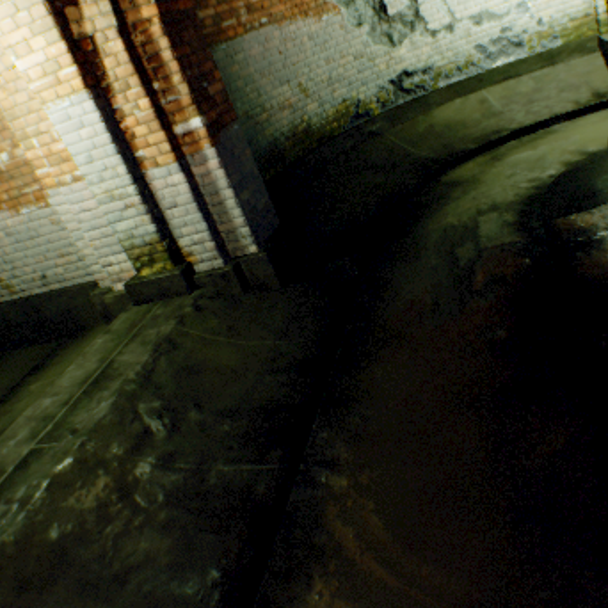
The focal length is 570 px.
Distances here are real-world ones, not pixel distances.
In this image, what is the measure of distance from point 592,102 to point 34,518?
24.5 ft

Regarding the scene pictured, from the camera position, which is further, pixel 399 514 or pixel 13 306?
pixel 13 306

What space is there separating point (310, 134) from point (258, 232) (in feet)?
9.35

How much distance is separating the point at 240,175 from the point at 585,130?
436 cm

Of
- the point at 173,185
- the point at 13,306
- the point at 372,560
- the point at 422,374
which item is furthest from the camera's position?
the point at 13,306

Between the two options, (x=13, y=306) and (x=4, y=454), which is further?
(x=13, y=306)

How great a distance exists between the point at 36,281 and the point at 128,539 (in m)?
4.15

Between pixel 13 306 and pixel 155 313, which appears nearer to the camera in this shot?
pixel 155 313

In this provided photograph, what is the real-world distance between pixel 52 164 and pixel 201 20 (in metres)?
2.32

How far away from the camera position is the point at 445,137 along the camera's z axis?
7.72 metres

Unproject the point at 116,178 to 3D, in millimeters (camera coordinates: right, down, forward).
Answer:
(-1578, -1082, 4822)

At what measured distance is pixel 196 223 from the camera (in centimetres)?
500

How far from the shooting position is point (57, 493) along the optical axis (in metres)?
3.36

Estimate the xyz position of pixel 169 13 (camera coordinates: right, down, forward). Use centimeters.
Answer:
(-106, -232, 437)

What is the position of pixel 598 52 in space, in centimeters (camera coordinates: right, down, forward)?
(429, -368, 776)

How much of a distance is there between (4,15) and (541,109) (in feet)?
21.1

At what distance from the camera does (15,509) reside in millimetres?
3302

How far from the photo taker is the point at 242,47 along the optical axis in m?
6.52

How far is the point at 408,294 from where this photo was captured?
4.75 m

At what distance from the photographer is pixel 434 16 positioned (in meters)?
7.84

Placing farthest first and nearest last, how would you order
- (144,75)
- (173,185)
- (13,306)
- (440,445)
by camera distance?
(13,306) → (173,185) → (144,75) → (440,445)

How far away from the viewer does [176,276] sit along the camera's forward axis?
5.09 metres

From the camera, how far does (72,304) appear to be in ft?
20.9
